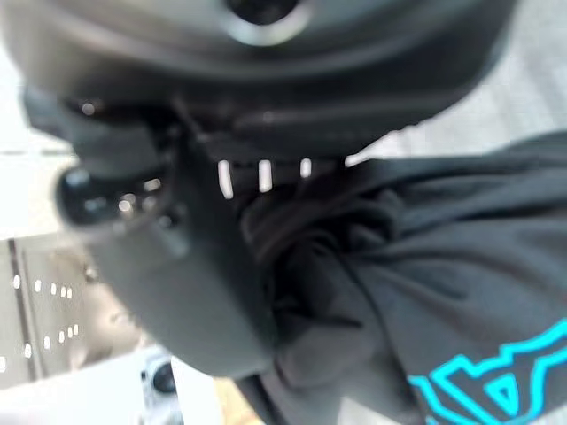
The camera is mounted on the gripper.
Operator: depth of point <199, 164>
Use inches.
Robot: Roughly 2.7 inches from the viewpoint.
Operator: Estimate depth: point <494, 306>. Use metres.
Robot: It's roughly 0.092 metres from the lens.
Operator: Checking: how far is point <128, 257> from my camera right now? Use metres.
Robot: Around 0.065 metres.
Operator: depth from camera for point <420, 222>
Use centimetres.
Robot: Estimated at 10.4 centimetres.
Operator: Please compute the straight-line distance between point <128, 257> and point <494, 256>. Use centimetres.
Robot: That's roughly 11.6 centimetres.
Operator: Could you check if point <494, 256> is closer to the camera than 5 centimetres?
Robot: No
